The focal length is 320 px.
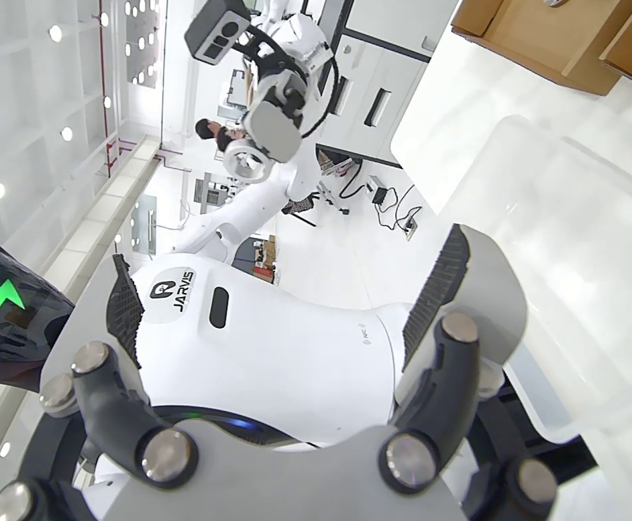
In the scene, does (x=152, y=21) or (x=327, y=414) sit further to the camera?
(x=152, y=21)

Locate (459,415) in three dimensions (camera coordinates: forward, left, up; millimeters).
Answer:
(65, -27, -30)

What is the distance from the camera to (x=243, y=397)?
0.390 meters

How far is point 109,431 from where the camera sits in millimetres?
61

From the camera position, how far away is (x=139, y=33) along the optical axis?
14.840 feet

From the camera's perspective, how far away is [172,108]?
207.07 inches

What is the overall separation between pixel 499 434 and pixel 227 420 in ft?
1.208

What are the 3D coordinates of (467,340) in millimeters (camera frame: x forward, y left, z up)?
(74, -33, -18)

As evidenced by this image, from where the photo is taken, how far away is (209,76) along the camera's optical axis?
479.4cm

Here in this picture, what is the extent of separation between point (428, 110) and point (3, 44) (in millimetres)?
4447

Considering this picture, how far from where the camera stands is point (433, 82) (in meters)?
0.714

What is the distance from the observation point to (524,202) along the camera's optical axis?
45.5 cm

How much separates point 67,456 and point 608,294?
0.450 meters

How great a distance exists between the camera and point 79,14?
363.3cm

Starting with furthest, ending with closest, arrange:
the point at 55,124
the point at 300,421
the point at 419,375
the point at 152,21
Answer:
the point at 152,21 → the point at 55,124 → the point at 300,421 → the point at 419,375

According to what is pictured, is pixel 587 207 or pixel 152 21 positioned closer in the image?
pixel 587 207

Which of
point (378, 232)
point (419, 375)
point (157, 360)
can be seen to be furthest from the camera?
point (378, 232)

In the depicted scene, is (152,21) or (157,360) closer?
(157,360)

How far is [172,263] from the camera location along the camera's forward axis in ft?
1.488

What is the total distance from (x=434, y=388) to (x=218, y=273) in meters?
0.432

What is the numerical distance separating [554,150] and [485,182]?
96mm

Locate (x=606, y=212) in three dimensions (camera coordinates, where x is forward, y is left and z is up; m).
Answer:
(0.351, -0.316, 0.051)

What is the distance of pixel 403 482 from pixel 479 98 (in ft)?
2.190
